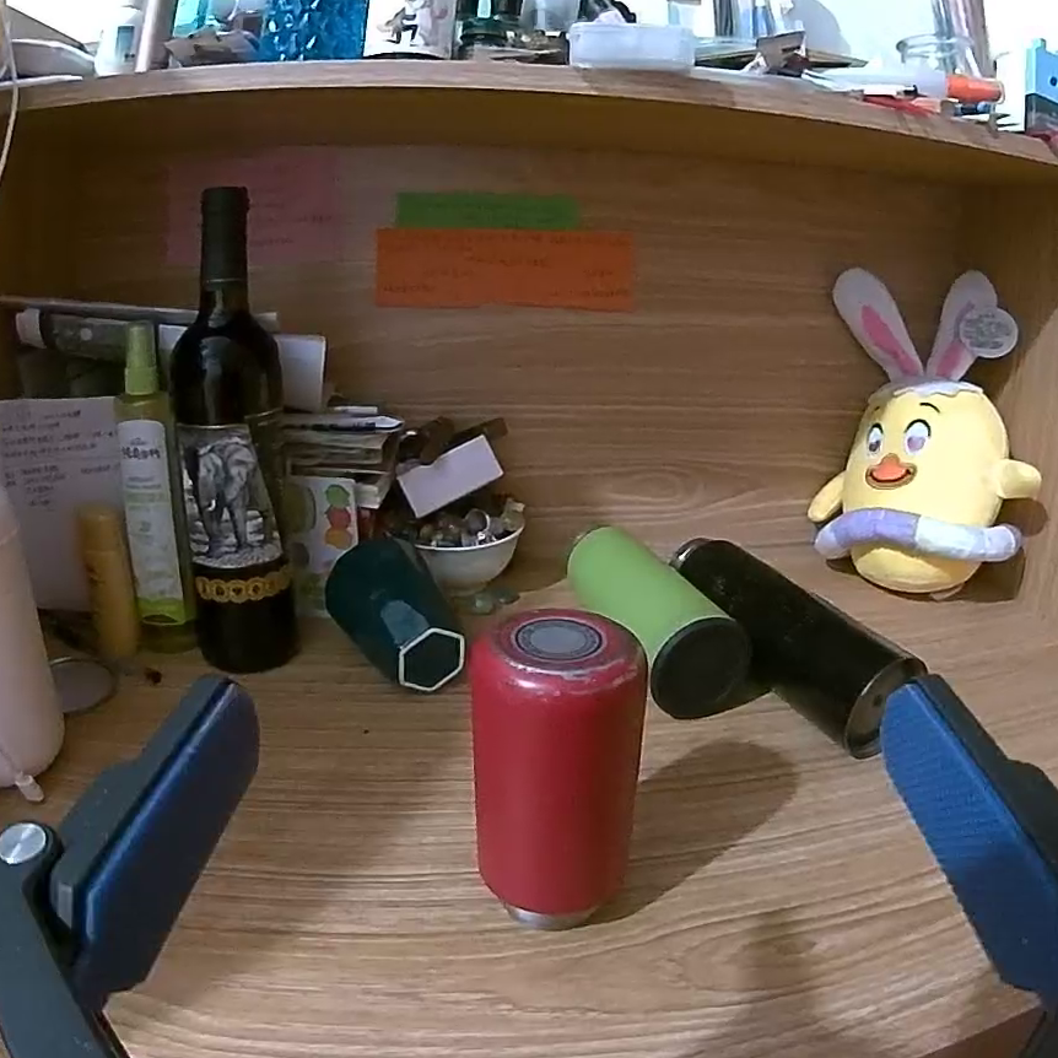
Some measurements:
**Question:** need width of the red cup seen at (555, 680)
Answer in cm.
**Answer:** I'd put it at 5.7 cm.

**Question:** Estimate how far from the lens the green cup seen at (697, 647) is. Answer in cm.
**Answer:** 41.5 cm, roughly.

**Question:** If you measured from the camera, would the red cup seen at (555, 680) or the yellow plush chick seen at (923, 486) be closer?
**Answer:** The red cup is in front.

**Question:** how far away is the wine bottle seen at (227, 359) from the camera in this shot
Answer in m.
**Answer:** 0.402 m, roughly.

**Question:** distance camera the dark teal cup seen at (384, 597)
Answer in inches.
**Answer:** 17.6 in or so.

